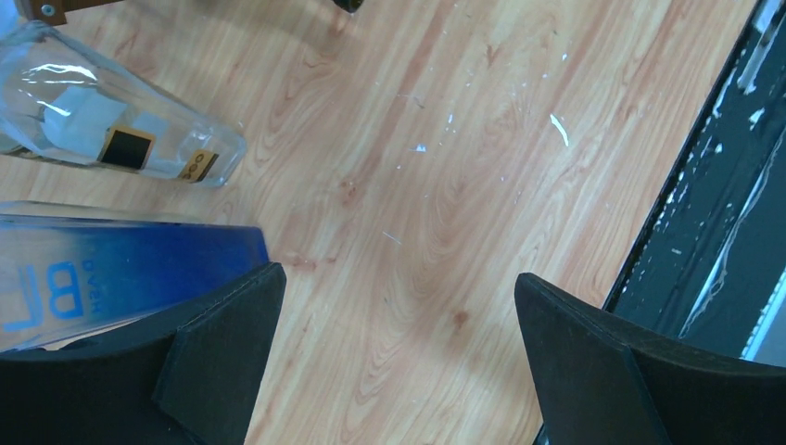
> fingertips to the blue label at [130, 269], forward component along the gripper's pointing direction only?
56 millimeters
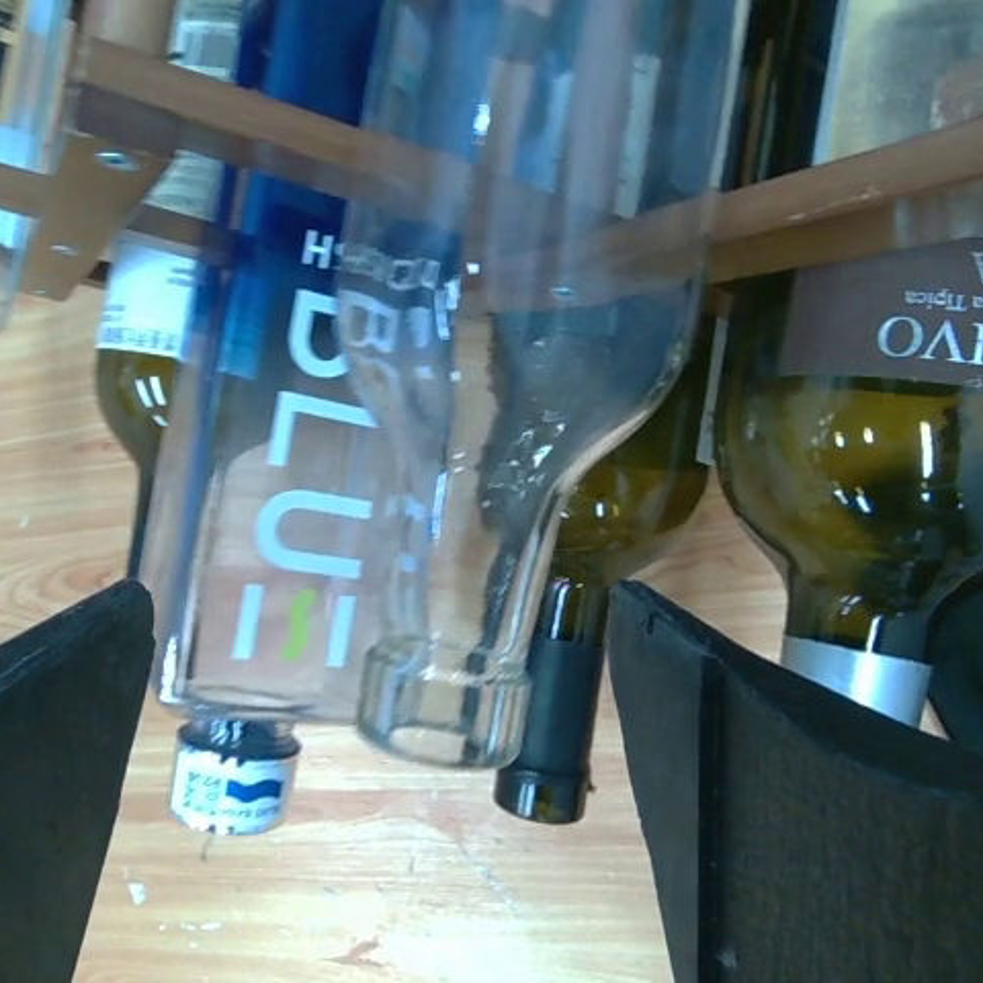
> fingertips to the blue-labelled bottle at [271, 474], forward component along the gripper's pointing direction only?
61 millimeters
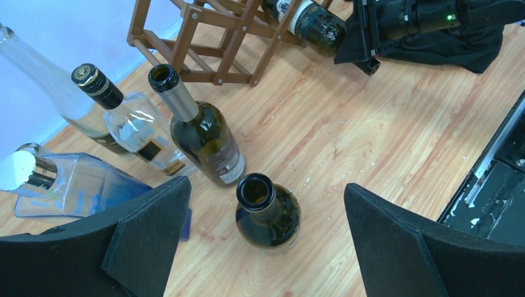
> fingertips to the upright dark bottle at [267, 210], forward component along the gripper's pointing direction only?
17 millimeters
